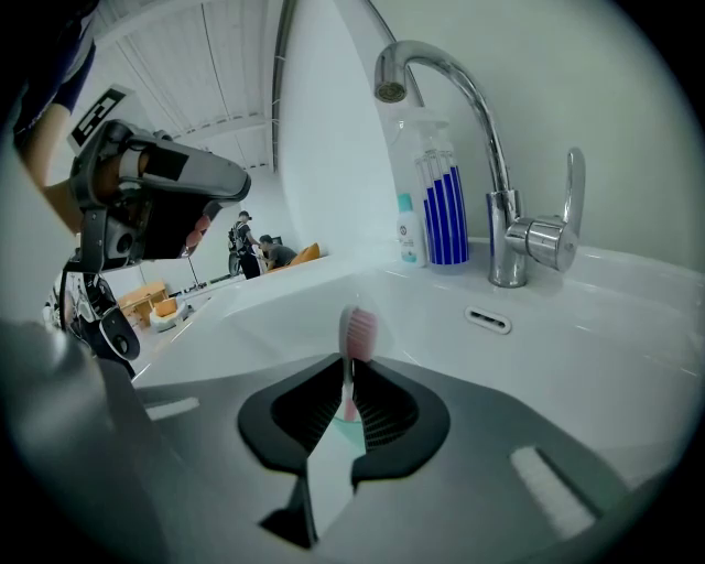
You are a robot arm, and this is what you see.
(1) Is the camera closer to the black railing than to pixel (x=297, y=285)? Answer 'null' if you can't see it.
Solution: null
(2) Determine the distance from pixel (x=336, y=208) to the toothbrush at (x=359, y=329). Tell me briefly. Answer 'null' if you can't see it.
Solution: I'd say 30.8 in.
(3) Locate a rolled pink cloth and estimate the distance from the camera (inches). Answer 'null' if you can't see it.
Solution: null
